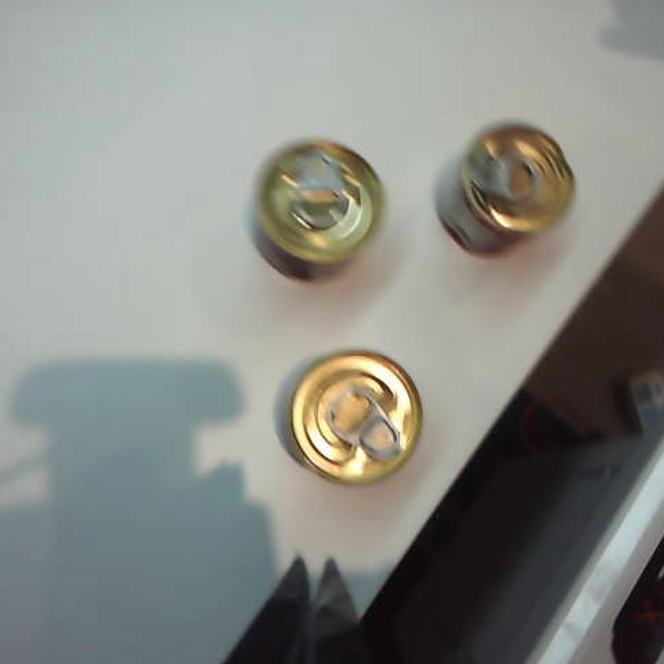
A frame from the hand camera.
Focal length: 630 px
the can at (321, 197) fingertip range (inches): 7.5
